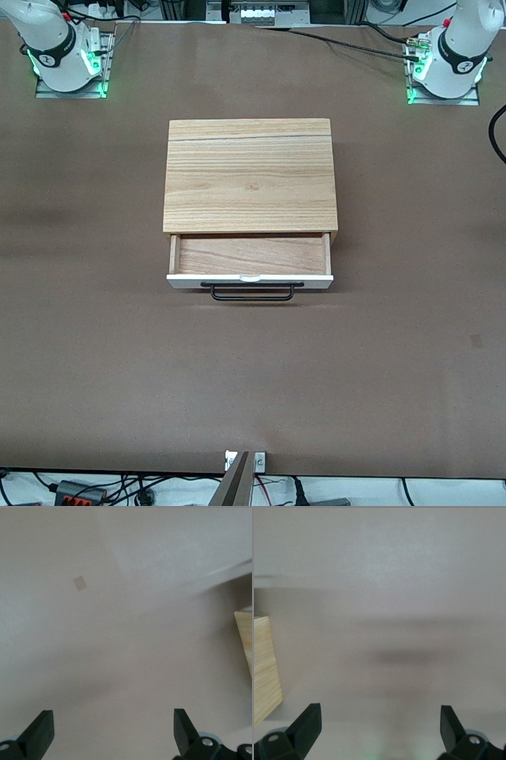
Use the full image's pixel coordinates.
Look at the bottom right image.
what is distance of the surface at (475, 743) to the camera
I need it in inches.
About 3.8 in from the camera.
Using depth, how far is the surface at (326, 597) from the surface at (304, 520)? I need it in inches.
About 7.4 in, straight-line.
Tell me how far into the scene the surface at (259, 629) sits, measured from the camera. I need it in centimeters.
About 54.1 cm.
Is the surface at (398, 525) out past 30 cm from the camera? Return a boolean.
True
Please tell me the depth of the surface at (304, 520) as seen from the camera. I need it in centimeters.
Looks like 50.1 cm.
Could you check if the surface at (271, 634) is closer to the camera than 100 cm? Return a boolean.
True
